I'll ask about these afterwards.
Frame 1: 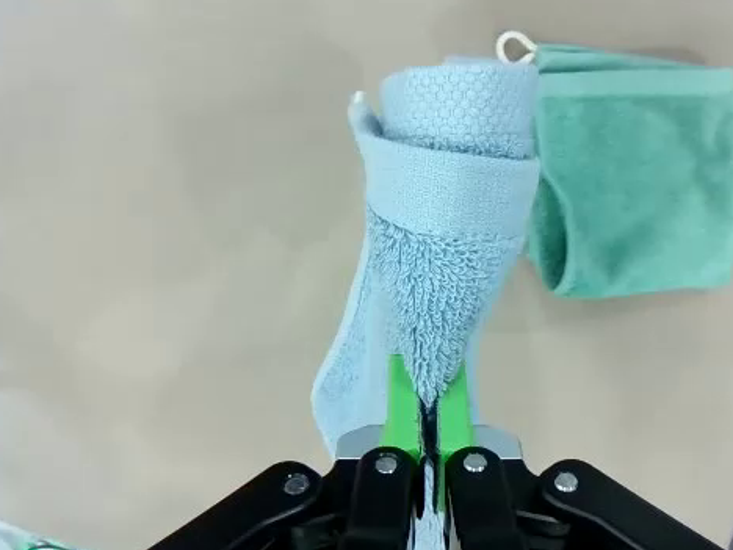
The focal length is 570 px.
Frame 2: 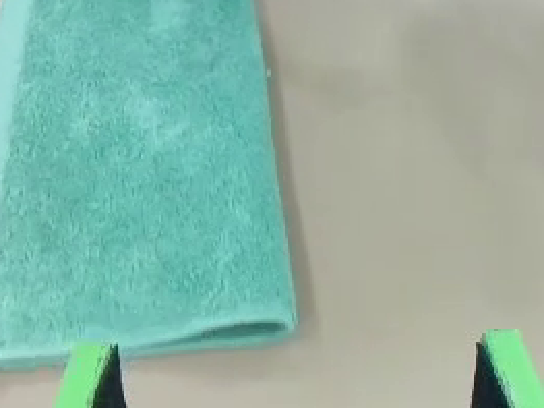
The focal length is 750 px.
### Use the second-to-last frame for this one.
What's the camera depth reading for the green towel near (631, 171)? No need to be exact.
0.38 metres.

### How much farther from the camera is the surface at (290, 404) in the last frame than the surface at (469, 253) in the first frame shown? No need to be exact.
0.21 metres.

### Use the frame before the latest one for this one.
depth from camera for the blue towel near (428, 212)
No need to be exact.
0.12 metres.

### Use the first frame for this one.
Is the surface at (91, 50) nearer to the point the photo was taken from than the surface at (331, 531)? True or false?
False.

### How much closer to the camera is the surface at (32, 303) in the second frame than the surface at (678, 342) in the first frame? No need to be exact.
0.07 metres.

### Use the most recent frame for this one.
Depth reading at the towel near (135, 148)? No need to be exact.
0.41 metres.

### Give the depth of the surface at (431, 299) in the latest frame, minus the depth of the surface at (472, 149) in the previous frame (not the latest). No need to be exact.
0.24 metres.

